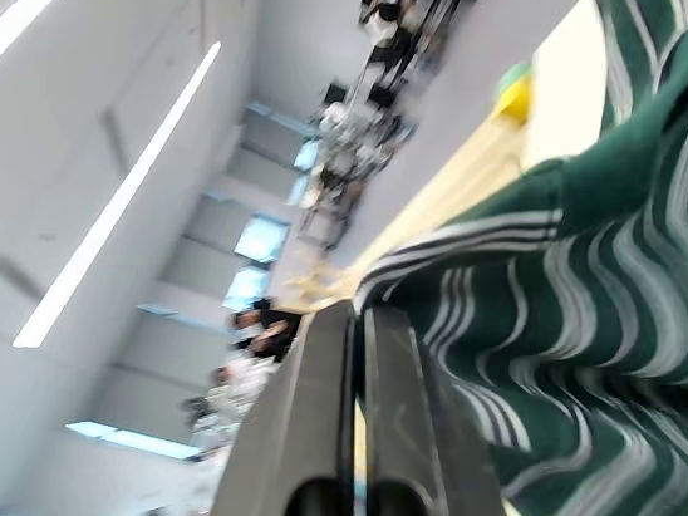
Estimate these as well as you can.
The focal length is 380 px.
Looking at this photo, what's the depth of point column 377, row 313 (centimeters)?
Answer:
Roughly 7.4 centimeters
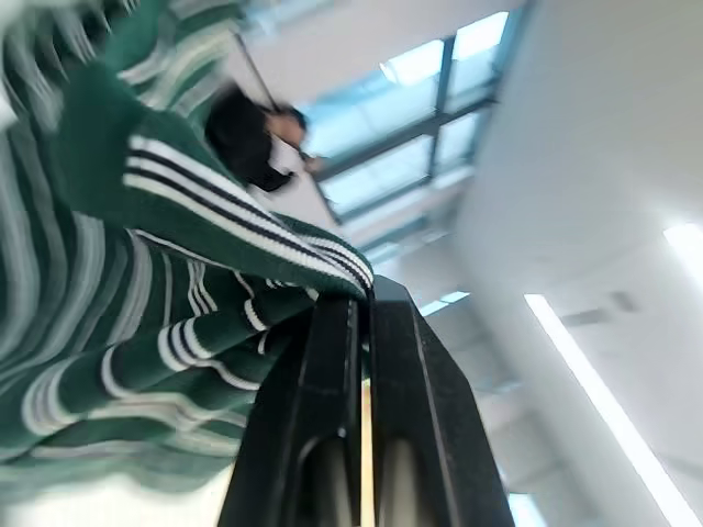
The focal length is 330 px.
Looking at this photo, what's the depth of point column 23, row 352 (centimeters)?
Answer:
Roughly 14.3 centimeters
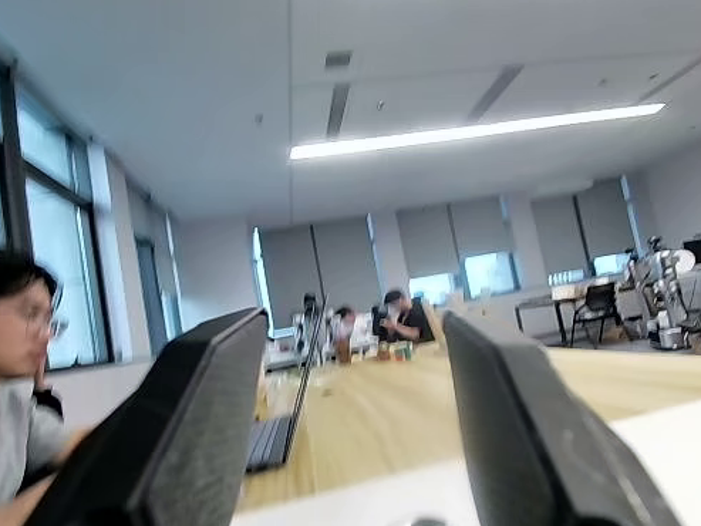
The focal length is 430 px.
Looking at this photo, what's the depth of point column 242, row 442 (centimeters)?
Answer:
Roughly 8.0 centimeters
